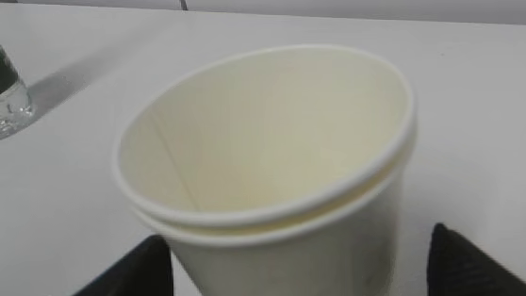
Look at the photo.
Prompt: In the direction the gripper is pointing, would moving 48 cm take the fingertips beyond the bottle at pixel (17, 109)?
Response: Yes.

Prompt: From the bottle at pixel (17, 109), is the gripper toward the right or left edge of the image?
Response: Right.

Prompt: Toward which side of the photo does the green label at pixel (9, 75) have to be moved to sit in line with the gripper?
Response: Right.

